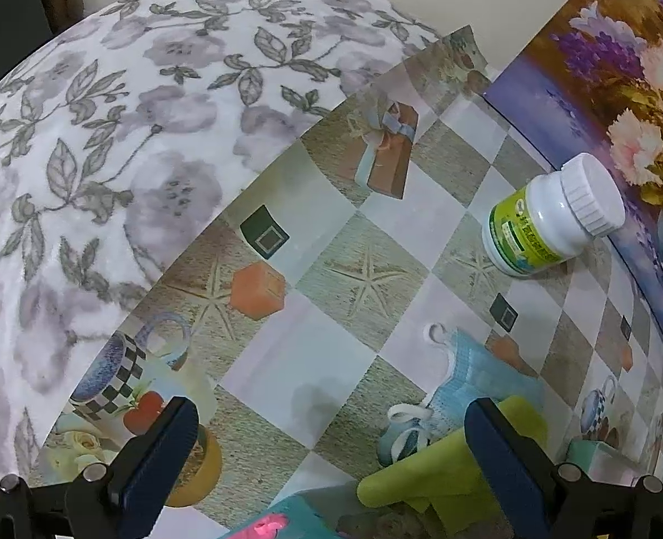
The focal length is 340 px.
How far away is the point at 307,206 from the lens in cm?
20.6

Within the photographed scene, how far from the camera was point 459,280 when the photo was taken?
0.748 ft

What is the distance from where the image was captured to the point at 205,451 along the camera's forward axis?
6.05 inches

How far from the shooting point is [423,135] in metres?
0.261

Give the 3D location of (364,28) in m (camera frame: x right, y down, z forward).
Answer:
(0.036, -0.261, 0.300)

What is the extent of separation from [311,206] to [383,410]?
130 millimetres

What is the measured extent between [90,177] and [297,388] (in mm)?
193

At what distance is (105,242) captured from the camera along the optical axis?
17.4cm

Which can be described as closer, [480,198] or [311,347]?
[311,347]

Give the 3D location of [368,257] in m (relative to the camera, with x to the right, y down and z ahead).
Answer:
(0.023, -0.008, 0.213)

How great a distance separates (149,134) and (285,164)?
10.6cm

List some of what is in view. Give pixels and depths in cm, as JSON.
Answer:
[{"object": "blue mask", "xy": [469, 374], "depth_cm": 19.3}, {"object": "floral cloth", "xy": [80, 147], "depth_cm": 18.6}, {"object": "green cloth", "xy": [435, 472], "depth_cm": 15.8}]

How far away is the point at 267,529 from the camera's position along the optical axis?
0.386 ft

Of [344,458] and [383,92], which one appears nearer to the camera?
[344,458]

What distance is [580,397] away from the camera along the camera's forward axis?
23.1 centimetres

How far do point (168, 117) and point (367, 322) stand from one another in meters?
0.201

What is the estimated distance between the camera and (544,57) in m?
0.241

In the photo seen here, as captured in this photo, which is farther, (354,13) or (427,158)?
(354,13)
